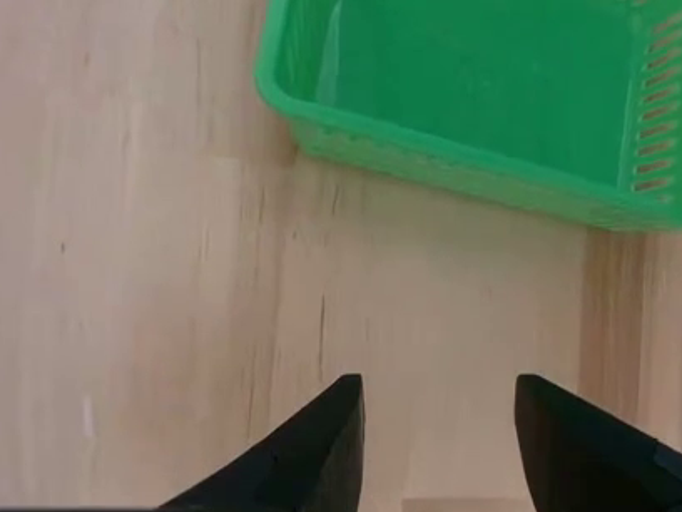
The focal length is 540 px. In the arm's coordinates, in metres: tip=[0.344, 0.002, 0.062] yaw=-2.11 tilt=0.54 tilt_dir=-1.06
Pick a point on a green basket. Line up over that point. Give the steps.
Green basket: at (584, 107)
Where the gripper would land: (367, 377)
Offset right in the picture ≈ 0.084 m
Offset up in the picture ≈ 0.101 m
Picture right, in the arm's axes = (cos(yaw), sin(yaw)) = (cos(-2.11), sin(-2.11)) = (-0.513, -0.858)
Picture up, in the arm's axes = (-sin(yaw), cos(yaw)) = (0.858, -0.513)
Move = offset right × picture right + offset up × picture up = 0.084 × (-0.513, -0.858) + 0.101 × (0.858, -0.513) = (0.044, -0.124) m
New position = tip + move = (0.344, 0.002) + (0.044, -0.124) = (0.388, -0.122) m
Length of the move = √(0.044² + (-0.124)²) = 0.132 m
Lined up before moving (within 0.02 m)? 0.132 ≥ 0.02, so no
